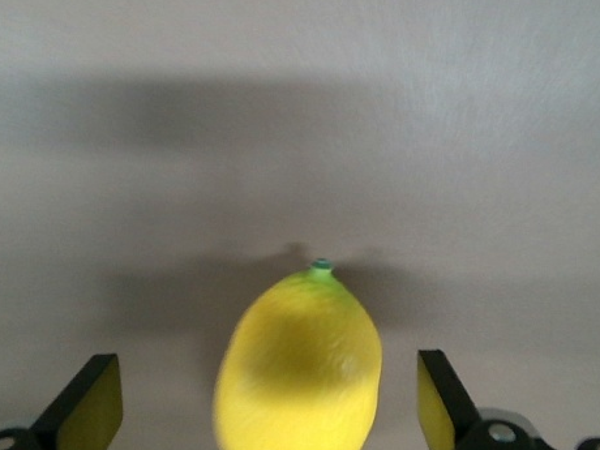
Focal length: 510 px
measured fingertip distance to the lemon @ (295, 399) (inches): 0.6
